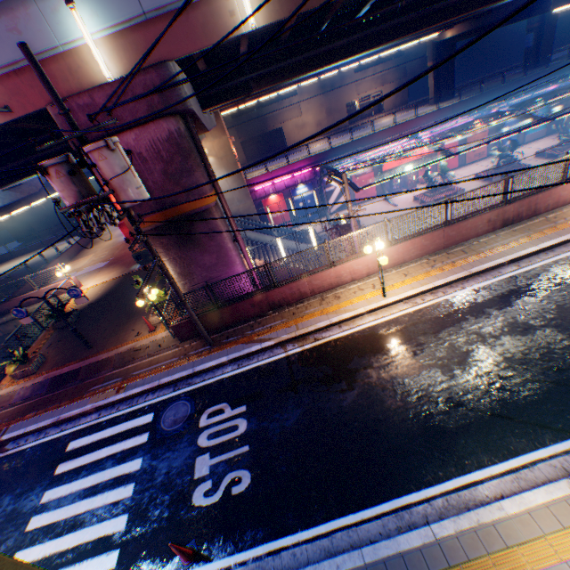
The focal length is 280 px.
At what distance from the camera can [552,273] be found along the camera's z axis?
9.69 m

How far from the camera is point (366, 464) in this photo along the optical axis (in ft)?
22.1

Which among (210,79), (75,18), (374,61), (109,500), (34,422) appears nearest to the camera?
(109,500)

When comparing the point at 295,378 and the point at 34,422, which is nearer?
the point at 295,378

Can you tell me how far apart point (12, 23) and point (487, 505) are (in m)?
17.1

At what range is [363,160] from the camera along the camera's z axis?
1277 inches

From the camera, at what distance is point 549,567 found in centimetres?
457

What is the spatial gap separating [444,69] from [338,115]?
635 inches

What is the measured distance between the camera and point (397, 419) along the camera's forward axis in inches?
289

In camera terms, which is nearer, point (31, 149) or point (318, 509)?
point (318, 509)

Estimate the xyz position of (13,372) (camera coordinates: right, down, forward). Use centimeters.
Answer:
(-1286, 416, 1352)

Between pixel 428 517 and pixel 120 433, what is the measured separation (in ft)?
30.8

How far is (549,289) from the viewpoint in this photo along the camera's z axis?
922 centimetres

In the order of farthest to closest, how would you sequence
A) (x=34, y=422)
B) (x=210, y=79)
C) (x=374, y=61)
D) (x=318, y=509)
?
1. (x=374, y=61)
2. (x=210, y=79)
3. (x=34, y=422)
4. (x=318, y=509)

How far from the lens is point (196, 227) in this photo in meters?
11.7

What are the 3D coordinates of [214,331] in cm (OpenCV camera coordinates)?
(-308, 203, 1238)

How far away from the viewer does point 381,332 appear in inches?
388

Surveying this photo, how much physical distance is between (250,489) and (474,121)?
3307 centimetres

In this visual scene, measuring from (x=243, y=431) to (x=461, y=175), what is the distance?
3701 centimetres

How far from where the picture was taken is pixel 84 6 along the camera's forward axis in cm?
849

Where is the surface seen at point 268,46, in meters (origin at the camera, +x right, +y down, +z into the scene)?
(-0.72, -10.36, 12.40)

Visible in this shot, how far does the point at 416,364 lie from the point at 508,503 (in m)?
3.58

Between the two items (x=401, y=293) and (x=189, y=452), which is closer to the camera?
(x=189, y=452)
